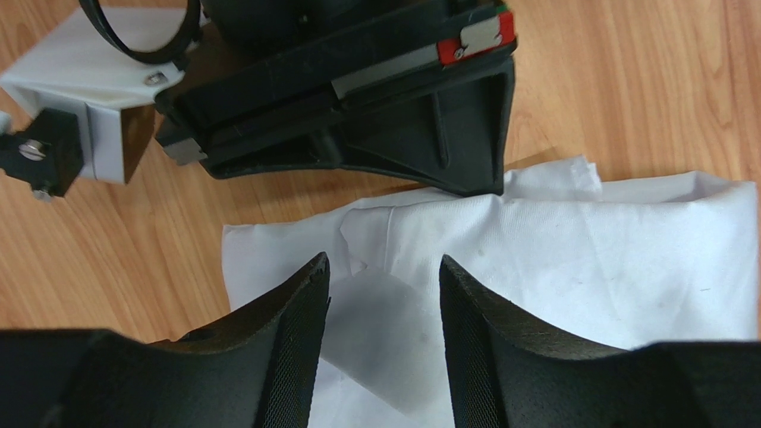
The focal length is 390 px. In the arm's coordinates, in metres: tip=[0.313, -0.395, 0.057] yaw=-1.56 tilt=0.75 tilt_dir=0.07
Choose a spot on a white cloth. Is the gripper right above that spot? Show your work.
White cloth: pixel (622, 257)
Going straight down, the gripper lands at: (386, 257)
Error right in the picture ≈ 0.095 m
Error up in the picture ≈ 0.004 m
Picture right, in the arm's axes = (cos(yaw), sin(yaw)) = (cos(-1.56), sin(-1.56)) = (0.011, -1.000)
Picture up, in the arm's axes = (-sin(yaw), cos(yaw)) = (1.000, 0.011)
Move = error right × picture right + error up × picture up = 0.095 × (0.011, -1.000) + 0.004 × (1.000, 0.011) = (0.005, -0.095) m
Goal = tip + move = (0.313, -0.395) + (0.005, -0.095) = (0.318, -0.490) m
Distance to move = √(0.005² + (-0.095)²) = 0.095 m
Lined up (within 0.02 m)? 0.095 ≥ 0.02, so no
